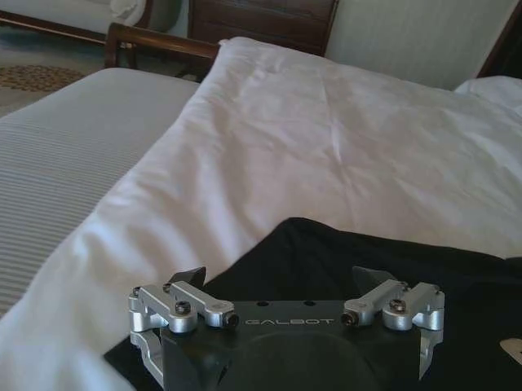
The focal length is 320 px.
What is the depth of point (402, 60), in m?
3.09
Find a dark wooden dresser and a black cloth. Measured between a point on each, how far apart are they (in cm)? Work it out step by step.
Dark wooden dresser: at (298, 24), depth ≈ 256.5 cm
Black cloth: at (305, 260), depth ≈ 33.2 cm
Difference in the image plane ≈ 148.6 cm
Depth difference = 256.5 - 33.2 = 223.3 cm
Distance = √(difference in the image plane² + depth difference²) = √(148.6² + 223.3²) = 268.2 cm
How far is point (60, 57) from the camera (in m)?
2.63
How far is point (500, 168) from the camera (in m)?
0.66
